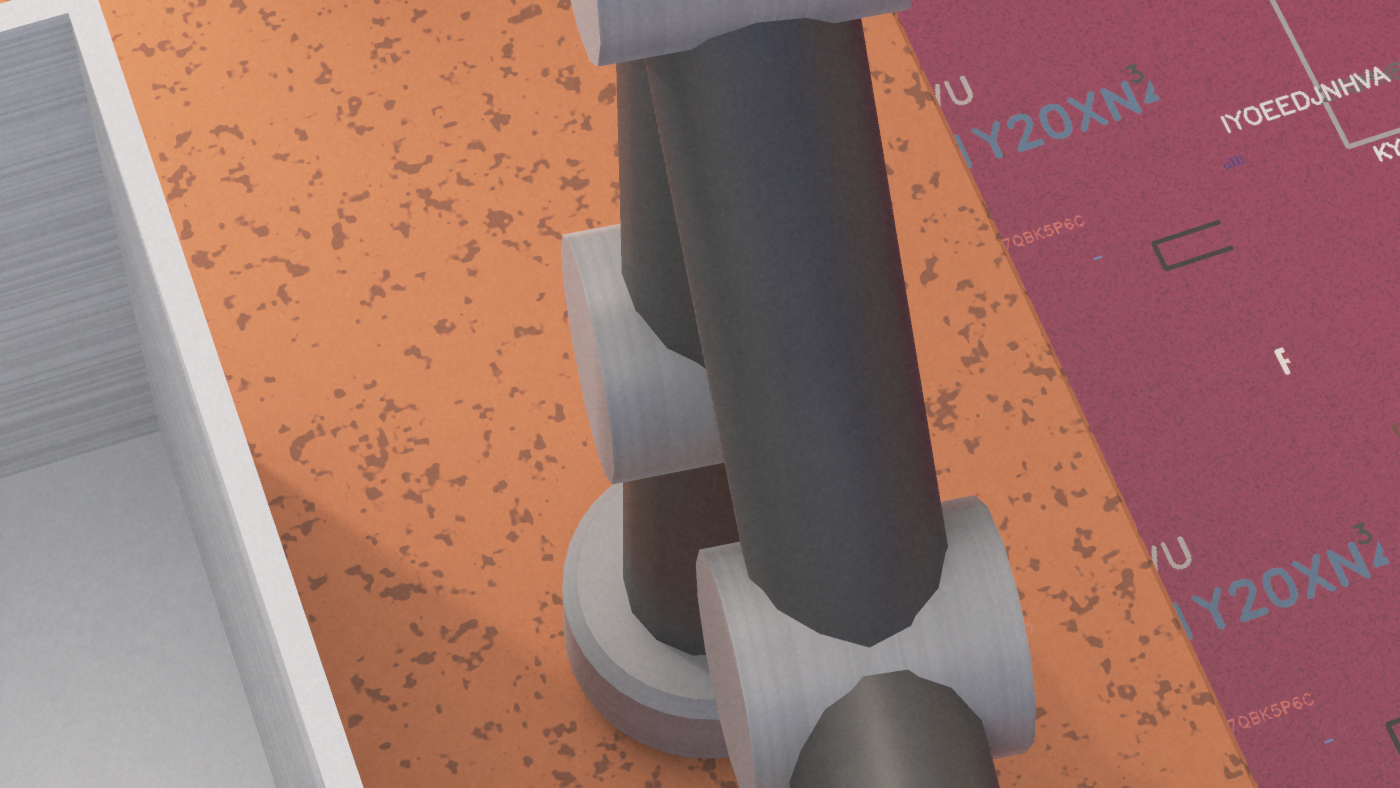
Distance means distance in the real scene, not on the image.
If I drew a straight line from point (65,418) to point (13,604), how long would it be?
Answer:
2.1 inches
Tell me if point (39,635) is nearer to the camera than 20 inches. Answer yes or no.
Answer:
no
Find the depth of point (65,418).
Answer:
44.9 inches
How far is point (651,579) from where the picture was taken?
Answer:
42.3 inches
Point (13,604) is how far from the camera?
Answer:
44.9 inches
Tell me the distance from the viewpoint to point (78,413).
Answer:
44.9 inches
